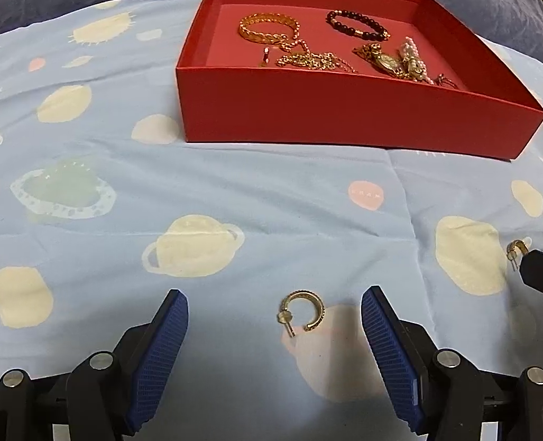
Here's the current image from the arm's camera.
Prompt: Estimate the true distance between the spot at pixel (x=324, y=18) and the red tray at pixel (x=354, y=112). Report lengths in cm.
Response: 20.6cm.

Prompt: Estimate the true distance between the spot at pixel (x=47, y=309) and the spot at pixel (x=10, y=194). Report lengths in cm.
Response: 8.1cm.

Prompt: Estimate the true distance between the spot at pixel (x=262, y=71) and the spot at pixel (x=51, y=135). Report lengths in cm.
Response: 14.5cm.

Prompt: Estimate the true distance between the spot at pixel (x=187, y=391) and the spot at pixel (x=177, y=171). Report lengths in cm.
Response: 10.8cm.

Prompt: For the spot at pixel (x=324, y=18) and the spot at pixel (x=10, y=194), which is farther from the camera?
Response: The spot at pixel (x=324, y=18).

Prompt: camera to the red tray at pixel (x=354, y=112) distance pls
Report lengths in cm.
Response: 16.5cm.

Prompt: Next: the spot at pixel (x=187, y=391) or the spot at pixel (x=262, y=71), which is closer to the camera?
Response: The spot at pixel (x=187, y=391).

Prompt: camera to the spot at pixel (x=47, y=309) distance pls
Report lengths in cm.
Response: 11.6cm.

